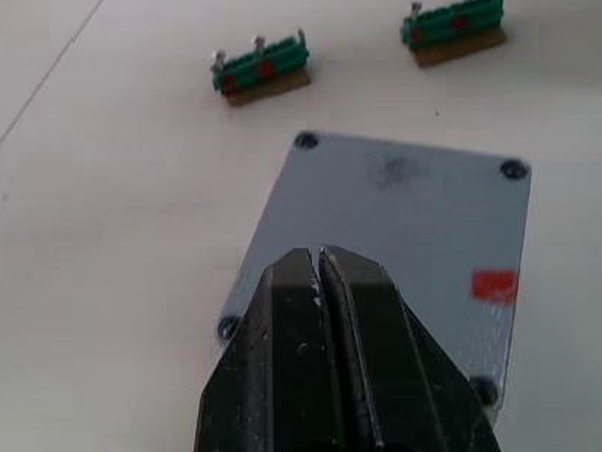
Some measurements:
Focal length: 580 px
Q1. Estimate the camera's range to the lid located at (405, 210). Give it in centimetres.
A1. Estimated at 16.2 centimetres.

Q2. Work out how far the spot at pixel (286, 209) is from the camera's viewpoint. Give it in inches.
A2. Close to 6.6 inches.

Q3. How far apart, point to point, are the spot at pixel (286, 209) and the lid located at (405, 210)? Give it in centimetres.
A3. Around 3.4 centimetres.

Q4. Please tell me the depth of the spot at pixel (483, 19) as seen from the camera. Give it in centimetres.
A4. 27.3 centimetres from the camera.

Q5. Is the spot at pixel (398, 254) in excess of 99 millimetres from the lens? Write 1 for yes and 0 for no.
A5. 1

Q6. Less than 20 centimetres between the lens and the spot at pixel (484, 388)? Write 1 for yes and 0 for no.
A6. 1

